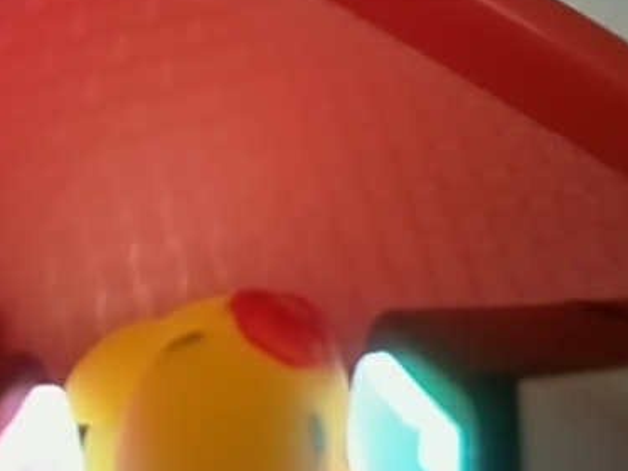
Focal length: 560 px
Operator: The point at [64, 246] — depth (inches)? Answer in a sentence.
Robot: The point at [64, 246] lies at roughly 4.1in from the camera.
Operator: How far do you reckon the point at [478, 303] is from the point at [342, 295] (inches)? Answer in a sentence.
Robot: The point at [478, 303] and the point at [342, 295] sit about 1.1in from each other.
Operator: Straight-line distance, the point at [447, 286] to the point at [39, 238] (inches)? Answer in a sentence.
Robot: The actual distance between the point at [447, 286] and the point at [39, 238] is close to 3.3in.
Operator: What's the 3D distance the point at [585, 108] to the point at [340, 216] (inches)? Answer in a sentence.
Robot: Measured in 3D, the distance from the point at [585, 108] to the point at [340, 216] is 2.2in.
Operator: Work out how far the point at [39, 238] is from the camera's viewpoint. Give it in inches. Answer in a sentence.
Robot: The camera is separated from the point at [39, 238] by 4.1in.
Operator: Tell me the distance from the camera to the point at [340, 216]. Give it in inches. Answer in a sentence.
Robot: Measured from the camera, the point at [340, 216] is 4.6in away.
